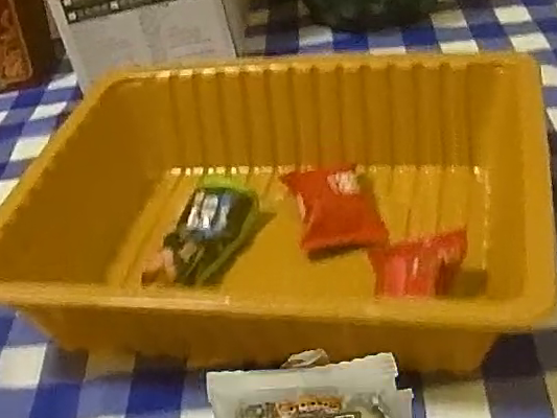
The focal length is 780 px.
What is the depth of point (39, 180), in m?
0.395
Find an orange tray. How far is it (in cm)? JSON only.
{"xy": [445, 135], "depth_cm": 44.5}
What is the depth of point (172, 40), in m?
0.566
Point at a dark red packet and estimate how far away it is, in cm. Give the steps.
Location: (334, 206)
Edge pixels: (301, 218), (373, 197)
Apparent size = √((373 − 301)² + (218 − 197)²) = 75 px
Real size ≈ 4.0 cm
Depth = focal length × real size ÷ apparent size = 780 × 4.0 ÷ 75 = 41.6 cm
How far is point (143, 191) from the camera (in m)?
0.477
